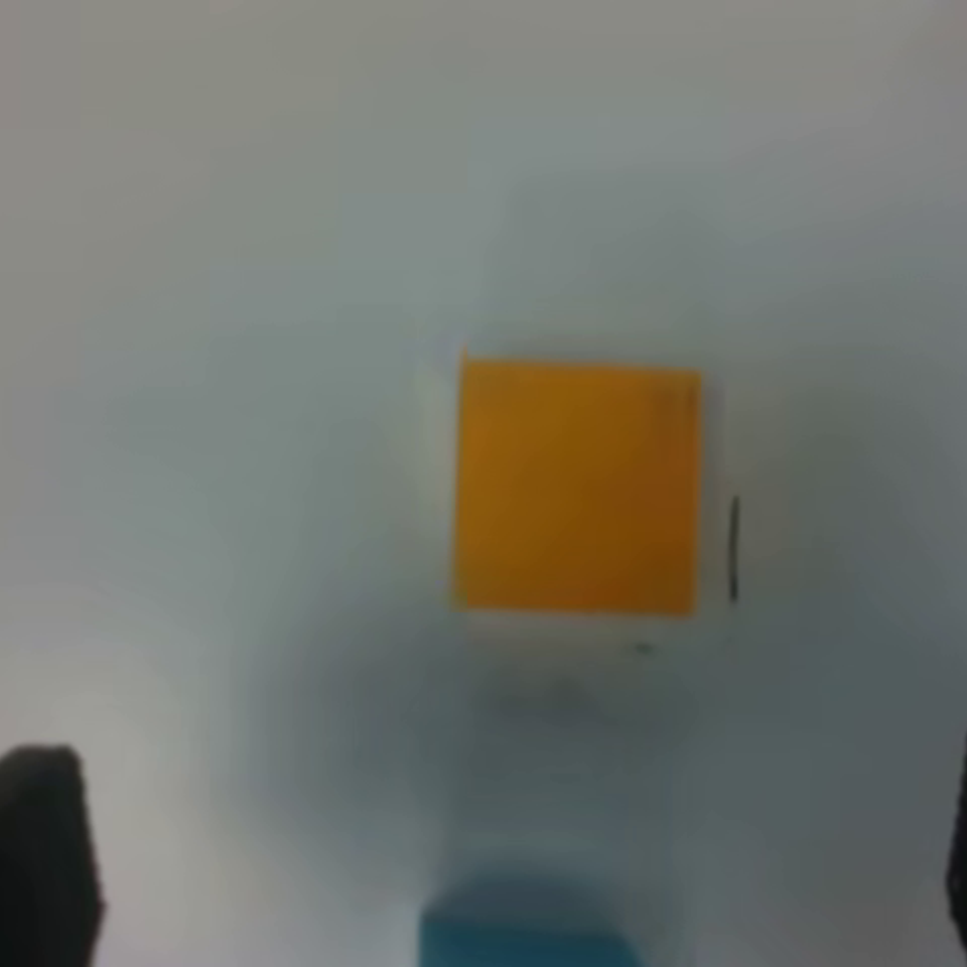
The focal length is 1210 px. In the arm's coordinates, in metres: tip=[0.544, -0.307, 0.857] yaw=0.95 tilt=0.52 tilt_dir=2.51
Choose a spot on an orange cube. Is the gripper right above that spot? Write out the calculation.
Orange cube: pixel (581, 484)
Where the gripper would land: (481, 731)
Offset right in the picture ≈ 0.015 m
Offset up in the picture ≈ 0.041 m
Picture right, in the arm's axes = (cos(yaw), sin(yaw)) = (cos(0.95), sin(0.95)) = (0.582, 0.813)
Picture up, in the arm's axes = (-sin(yaw), cos(yaw)) = (-0.813, 0.582)
Move = offset right * picture right + offset up * picture up = 0.015 * (0.582, 0.813) + 0.041 * (-0.813, 0.582) = (-0.025, 0.036) m
Target = tip + move = (0.544, -0.307) + (-0.025, 0.036) = (0.519, -0.271) m
Length of the move = sqrt((-0.025)^2 + 0.036^2) = 0.044 m
Lined up (within 0.02 m)? 0.044 >= 0.02, so no
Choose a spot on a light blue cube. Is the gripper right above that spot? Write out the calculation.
Light blue cube: pixel (522, 937)
Where the gripper would land: (481, 731)
Offset right in the picture ≈ 0.007 m
Offset up in the picture ≈ -0.036 m
Picture right, in the arm's axes = (cos(yaw), sin(yaw)) = (cos(0.95), sin(0.95)) = (0.582, 0.813)
Picture up, in the arm's axes = (-sin(yaw), cos(yaw)) = (-0.813, 0.582)
Move = offset right * picture right + offset up * picture up = 0.007 * (0.582, 0.813) + (-0.036) * (-0.813, 0.582) = (0.033, -0.015) m
Target = tip + move = (0.544, -0.307) + (0.033, -0.015) = (0.577, -0.322) m
Length of the move = sqrt(0.033^2 + (-0.015)^2) = 0.036 m
Lined up (within 0.02 m)? 0.036 >= 0.02, so no
